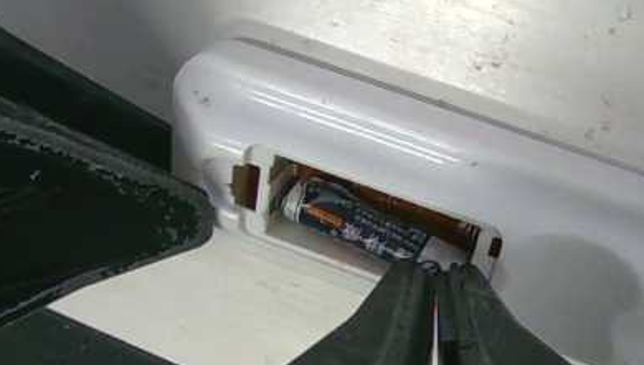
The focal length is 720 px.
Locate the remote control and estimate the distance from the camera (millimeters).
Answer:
[478, 208], 138 millimeters

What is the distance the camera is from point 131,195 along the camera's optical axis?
14.9 centimetres

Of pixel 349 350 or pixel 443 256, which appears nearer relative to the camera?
pixel 349 350

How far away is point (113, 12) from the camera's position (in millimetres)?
179

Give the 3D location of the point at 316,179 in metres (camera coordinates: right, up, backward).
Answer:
(-0.001, 0.001, -0.157)

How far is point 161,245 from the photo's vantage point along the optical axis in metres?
0.16

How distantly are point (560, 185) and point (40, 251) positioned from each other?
100 mm

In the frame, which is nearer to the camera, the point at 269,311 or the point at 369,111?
the point at 369,111

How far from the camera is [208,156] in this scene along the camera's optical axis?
15.9cm

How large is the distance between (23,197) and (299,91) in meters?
0.05

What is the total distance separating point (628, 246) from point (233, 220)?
8.4cm

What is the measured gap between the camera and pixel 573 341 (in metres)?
0.14

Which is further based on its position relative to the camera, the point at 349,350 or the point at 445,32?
the point at 445,32

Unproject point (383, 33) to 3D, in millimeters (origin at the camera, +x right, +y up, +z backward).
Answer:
(13, 31, -152)

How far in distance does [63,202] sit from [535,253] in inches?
3.54

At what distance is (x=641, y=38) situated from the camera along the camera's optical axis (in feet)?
0.42

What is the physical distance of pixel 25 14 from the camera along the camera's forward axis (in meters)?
0.19

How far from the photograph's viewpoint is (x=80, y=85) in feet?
0.54
